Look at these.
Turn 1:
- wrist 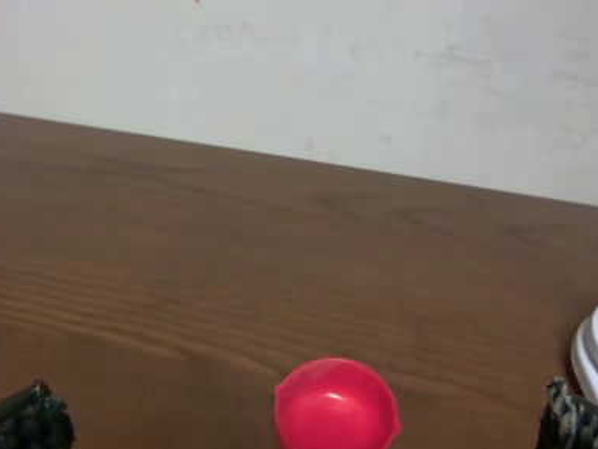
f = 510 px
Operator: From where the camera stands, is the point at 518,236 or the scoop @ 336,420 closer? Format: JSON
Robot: {"value": "scoop @ 336,420"}
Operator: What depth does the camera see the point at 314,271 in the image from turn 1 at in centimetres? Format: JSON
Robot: {"value_cm": 41.5}
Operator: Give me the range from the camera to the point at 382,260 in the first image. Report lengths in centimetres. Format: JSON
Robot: {"value_cm": 43.8}
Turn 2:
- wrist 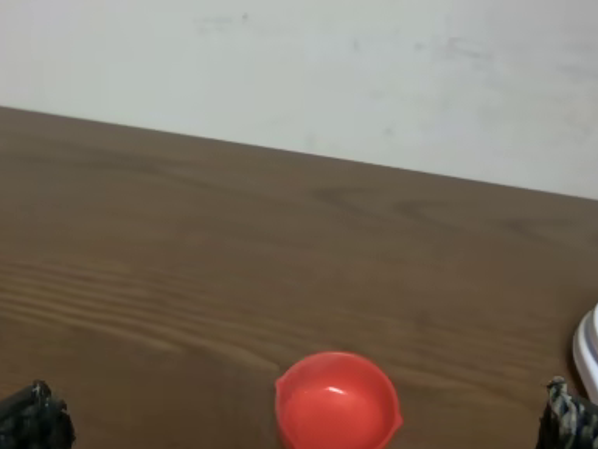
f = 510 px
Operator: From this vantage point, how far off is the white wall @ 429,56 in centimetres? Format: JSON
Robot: {"value_cm": 55.3}
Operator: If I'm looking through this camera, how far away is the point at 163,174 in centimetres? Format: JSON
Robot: {"value_cm": 52.2}
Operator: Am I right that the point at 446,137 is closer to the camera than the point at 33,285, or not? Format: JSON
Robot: {"value": false}
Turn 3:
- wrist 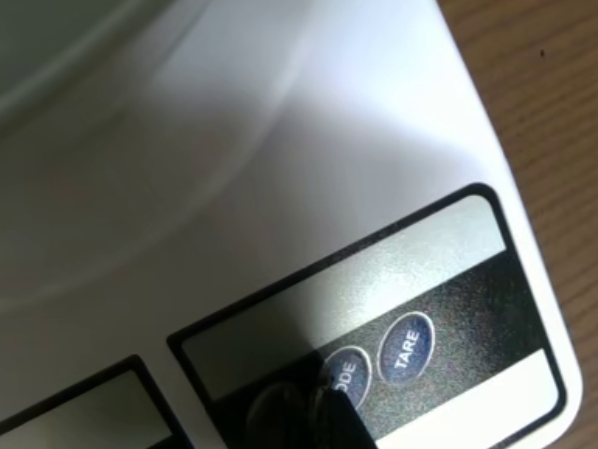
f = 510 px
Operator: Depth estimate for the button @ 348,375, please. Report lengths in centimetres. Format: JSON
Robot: {"value_cm": 9.7}
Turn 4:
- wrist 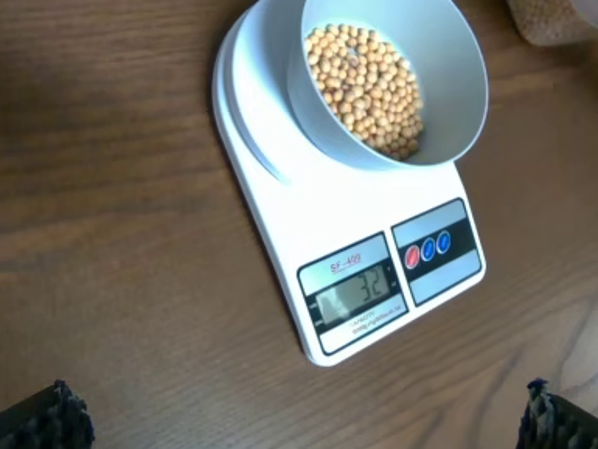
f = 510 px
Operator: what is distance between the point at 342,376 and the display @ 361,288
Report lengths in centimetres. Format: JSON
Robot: {"value_cm": 5.7}
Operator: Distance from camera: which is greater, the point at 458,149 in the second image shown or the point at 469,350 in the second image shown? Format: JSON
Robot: {"value": "point at 458,149 in the second image shown"}
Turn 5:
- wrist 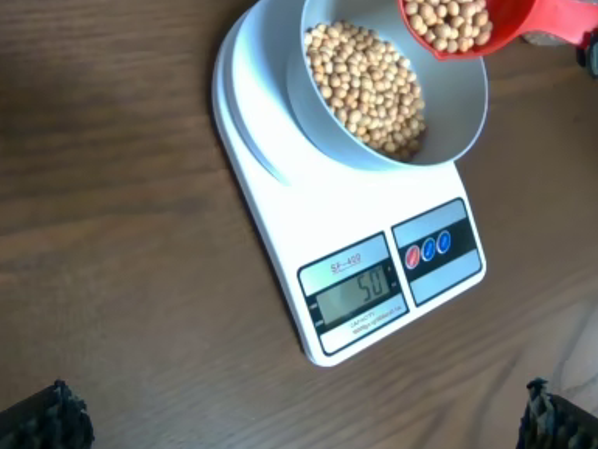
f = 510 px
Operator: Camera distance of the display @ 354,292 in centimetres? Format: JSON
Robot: {"value_cm": 30.7}
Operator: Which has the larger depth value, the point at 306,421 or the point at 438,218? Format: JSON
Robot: {"value": "point at 438,218"}
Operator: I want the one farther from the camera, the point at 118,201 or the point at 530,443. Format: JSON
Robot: {"value": "point at 118,201"}
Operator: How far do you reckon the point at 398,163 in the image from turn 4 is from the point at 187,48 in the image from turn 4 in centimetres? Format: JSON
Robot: {"value_cm": 15.3}
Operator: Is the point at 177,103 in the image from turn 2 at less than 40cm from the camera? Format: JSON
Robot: {"value": false}
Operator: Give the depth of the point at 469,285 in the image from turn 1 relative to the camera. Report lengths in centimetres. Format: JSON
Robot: {"value_cm": 41.8}
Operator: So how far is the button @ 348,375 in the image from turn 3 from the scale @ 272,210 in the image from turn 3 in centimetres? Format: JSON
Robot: {"value_cm": 3.5}
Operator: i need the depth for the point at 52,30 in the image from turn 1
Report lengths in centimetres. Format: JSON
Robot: {"value_cm": 59.9}
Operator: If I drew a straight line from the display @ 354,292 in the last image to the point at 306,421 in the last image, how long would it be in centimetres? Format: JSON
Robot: {"value_cm": 8.2}
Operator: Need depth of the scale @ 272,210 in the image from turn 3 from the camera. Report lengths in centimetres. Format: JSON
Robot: {"value_cm": 9.0}
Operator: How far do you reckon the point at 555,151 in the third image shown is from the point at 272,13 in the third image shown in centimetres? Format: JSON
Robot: {"value_cm": 7.8}
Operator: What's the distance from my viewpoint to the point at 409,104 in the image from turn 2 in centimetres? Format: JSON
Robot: {"value_cm": 58.2}
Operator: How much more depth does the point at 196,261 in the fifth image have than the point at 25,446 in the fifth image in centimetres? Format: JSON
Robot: {"value_cm": 20.6}
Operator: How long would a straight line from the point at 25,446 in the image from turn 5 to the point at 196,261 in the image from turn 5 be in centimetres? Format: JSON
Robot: {"value_cm": 20.7}
